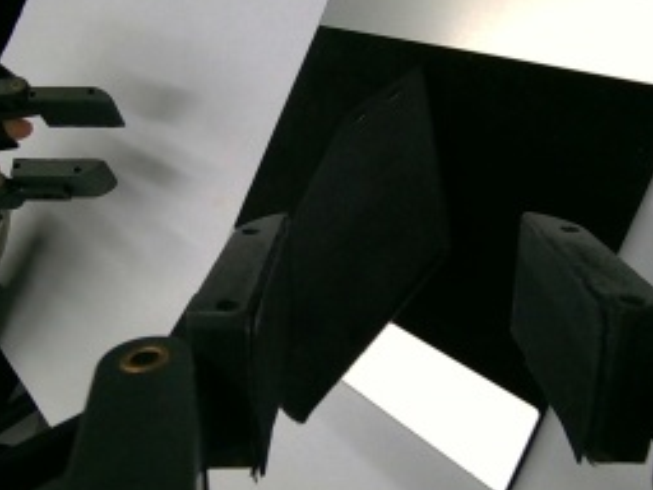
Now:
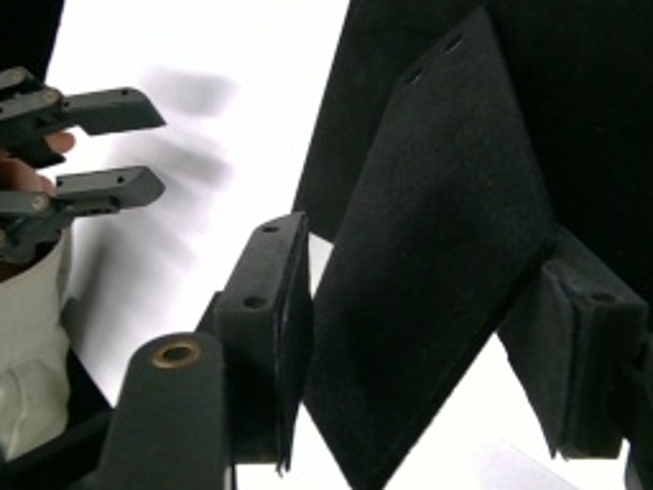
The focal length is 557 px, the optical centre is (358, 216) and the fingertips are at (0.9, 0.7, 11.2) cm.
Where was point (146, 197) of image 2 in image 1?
[99, 189]
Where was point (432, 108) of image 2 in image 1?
[371, 144]
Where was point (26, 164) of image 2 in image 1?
out of view
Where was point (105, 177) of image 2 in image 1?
[63, 165]
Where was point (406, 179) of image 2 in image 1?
[344, 198]
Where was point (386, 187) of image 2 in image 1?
[327, 203]
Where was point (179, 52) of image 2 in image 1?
[145, 61]
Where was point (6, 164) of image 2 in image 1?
out of view
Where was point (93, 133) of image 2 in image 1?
[52, 125]
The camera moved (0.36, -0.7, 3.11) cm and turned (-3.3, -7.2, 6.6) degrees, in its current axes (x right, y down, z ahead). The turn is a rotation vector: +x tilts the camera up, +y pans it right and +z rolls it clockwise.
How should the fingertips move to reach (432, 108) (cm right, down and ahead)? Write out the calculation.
Same point in image 1: (371, 144)
Lens distortion: small
Corrected for the turn = (371, 144) rotated by (3.3, 7.2, -6.6) degrees = (431, 105)
Disparity in y = 105 - 108 = -3 px, too small to triangulate
Depth by eye ~ 15.3 cm
Right of the camera = (x - centre x) * depth / focal length = (432 - 358) * 15.3 / 557 = 2.0 cm
Down from the camera = (y - centre y) * depth / focal length = (108 - 216) * 15.3 / 557 = -3.0 cm
From the fingertips = (right, down, depth) - fingertips = (2.0, -3.0, 15.3) - (0.9, 0.7, 11.2) = (1.1, -3.7, 4.1) cm
Is that point where the fingertips would close? no
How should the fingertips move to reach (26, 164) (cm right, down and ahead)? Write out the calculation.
Same point in image 1: out of view, so can't triangulate
Depth by eye ~ 28.8 cm
Right of the camera = (x - centre x) * depth / focal length = (26 - 358) * 28.8 / 557 = -17.2 cm
Down from the camera = (y - centre y) * depth / focal length = (164 - 216) * 28.8 / 557 = -2.7 cm
From the fingertips = (right, down, depth) - fingertips = (-17.2, -2.7, 28.8) - (0.9, 0.7, 11.2) = (-18.1, -3.4, 17.6) cm
Is that point where the fingertips would close? no
